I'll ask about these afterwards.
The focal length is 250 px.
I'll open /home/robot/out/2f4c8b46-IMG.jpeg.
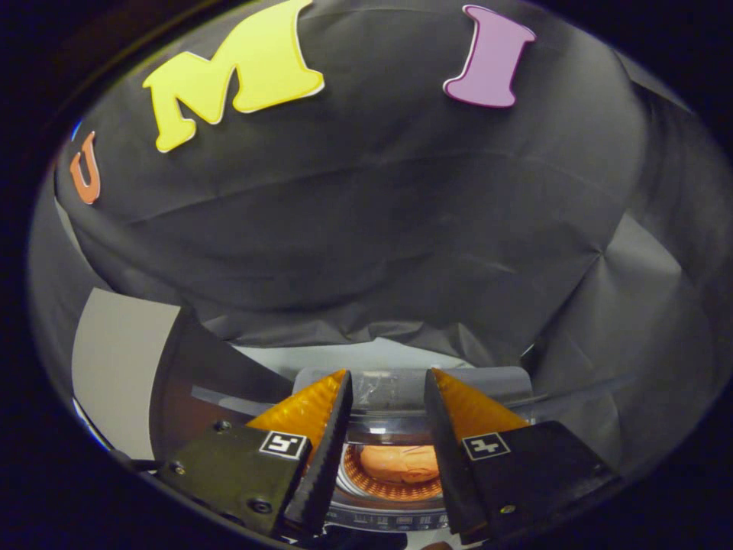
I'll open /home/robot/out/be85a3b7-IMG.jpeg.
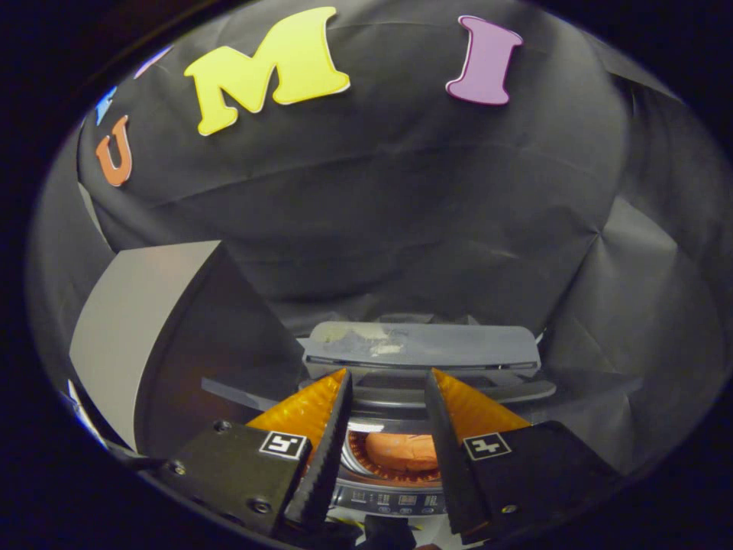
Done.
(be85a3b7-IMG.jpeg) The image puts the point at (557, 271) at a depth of 522 mm.
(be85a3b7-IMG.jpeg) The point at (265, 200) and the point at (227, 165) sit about 148 mm from each other.
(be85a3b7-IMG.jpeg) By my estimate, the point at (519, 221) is 529 mm from the camera.
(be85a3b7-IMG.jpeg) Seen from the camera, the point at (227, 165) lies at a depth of 445 mm.
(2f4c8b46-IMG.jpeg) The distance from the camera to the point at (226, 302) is 808 mm.
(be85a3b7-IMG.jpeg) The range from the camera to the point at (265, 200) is 545 mm.
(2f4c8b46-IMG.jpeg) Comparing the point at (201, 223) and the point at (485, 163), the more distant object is the point at (201, 223).
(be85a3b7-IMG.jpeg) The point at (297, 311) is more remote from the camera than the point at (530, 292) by 404 mm.
